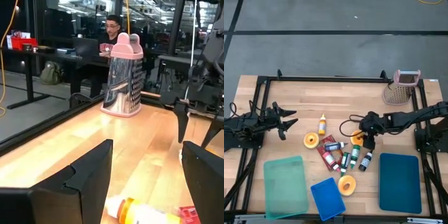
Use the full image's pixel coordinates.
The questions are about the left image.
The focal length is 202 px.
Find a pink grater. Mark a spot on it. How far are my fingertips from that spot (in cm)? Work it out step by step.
Where the fingertips would meet: pixel (146, 149), depth ≈ 11.0 cm
Pink grater: pixel (125, 74), depth ≈ 60.5 cm
Ahead = object depth - fingertip depth = 60.5 - 11.0 = 49.5 cm
Right of the fingertips ≈ -1.6 cm
Down from the fingertips ≈ -13.8 cm
Total distance = √(ahead² + right² + down²) = √(49.5² + (-1.6)² + (-13.8)²) = 51.4 cm
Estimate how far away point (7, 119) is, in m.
2.27
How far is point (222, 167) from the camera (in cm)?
7.4
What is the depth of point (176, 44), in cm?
120.8
